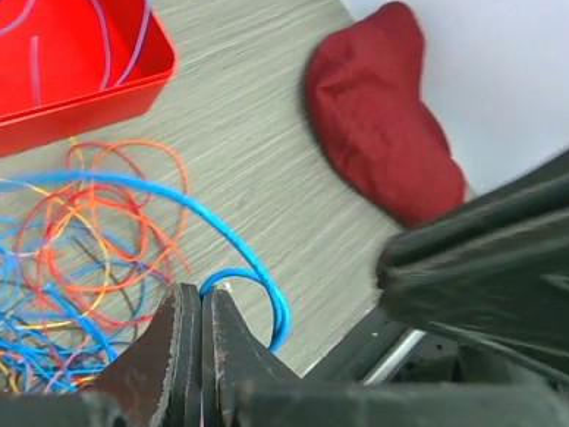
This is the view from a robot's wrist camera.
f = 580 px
Along the camera's viewing axis, point (x=60, y=358) is 36 centimetres out.
Point (x=445, y=347) lies at roughly 54 centimetres from the camera.
As for point (x=250, y=295) and point (x=465, y=68), the farther away is point (x=465, y=68).
